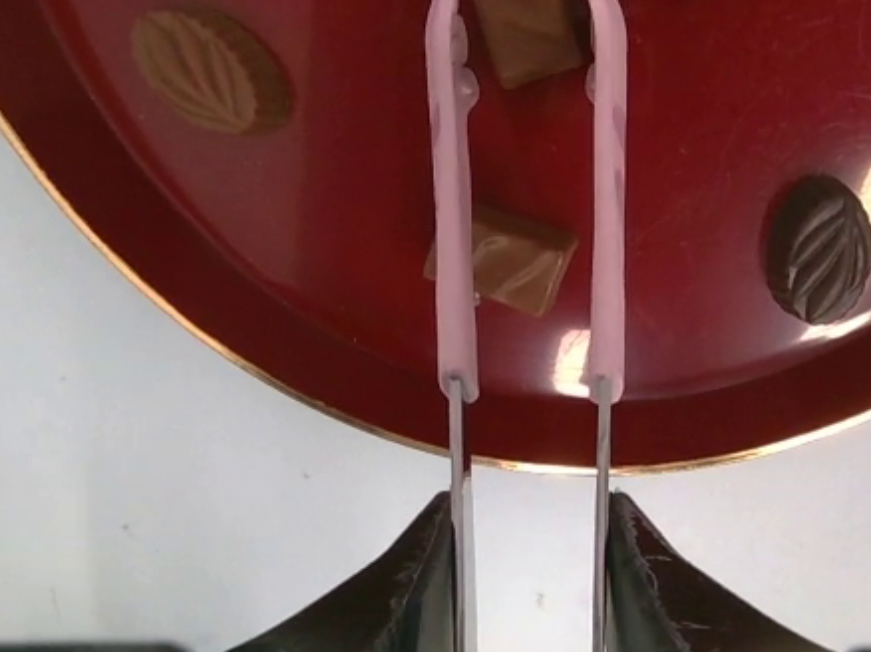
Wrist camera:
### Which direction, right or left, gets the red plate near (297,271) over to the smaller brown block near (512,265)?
right

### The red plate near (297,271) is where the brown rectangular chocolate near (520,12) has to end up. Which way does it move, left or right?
left

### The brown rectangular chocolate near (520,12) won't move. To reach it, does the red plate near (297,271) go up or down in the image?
up

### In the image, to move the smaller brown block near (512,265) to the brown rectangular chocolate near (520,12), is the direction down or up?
up

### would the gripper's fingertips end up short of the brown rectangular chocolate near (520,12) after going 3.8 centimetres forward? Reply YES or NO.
YES

